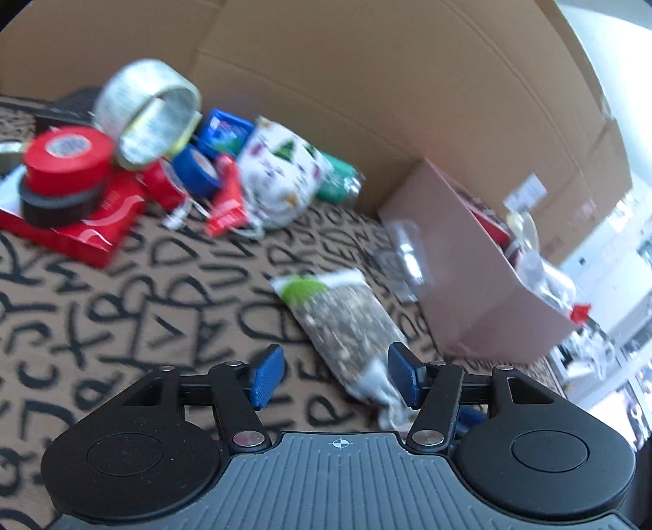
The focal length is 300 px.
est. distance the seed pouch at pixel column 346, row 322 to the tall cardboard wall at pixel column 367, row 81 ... 305 millimetres
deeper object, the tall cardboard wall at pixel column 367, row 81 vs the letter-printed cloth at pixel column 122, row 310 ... the tall cardboard wall
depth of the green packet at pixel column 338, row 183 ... 383 millimetres
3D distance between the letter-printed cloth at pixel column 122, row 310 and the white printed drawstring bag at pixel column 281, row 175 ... 183 millimetres
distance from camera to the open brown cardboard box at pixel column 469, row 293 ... 301 millimetres
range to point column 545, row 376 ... 477 millimetres
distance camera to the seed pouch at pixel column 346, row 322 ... 216 millimetres
